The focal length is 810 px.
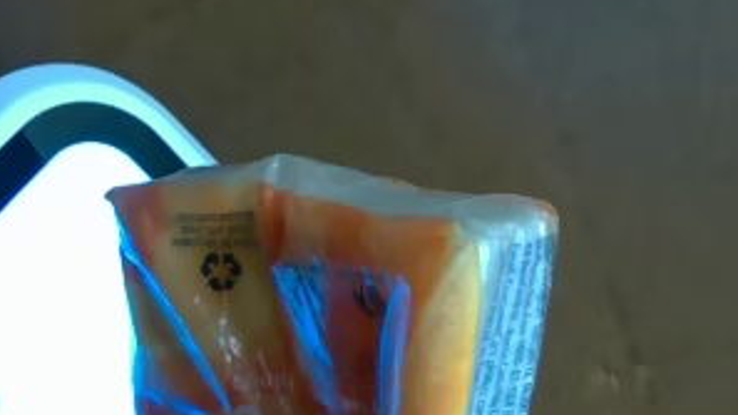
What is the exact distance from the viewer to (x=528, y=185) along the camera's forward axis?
0.665ft

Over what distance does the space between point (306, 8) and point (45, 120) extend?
0.09 m

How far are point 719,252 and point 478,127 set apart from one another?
0.07 m

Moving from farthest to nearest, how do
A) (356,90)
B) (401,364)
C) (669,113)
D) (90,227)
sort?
1. (356,90)
2. (669,113)
3. (90,227)
4. (401,364)

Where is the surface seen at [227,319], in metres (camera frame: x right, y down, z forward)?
(-0.017, 0.014, 0.100)

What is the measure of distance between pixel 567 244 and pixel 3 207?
0.446 feet

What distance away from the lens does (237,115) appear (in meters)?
0.22

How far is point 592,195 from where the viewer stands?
7.83 inches

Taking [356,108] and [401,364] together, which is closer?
[401,364]

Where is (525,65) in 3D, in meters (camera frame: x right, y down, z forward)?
(0.037, -0.033, 0.190)

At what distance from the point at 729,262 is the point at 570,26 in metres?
0.07

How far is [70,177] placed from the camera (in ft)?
0.42

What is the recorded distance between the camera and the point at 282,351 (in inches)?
3.88

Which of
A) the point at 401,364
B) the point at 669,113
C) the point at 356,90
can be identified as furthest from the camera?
the point at 356,90

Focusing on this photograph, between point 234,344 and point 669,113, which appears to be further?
point 669,113

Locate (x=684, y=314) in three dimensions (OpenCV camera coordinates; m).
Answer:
(0.083, 0.028, 0.205)

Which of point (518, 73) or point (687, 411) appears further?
point (687, 411)

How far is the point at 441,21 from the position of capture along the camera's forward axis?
0.627 feet

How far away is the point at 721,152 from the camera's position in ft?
0.60

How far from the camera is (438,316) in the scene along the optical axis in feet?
0.27

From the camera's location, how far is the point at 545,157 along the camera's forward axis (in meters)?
0.20

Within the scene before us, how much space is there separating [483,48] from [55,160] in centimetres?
10.3
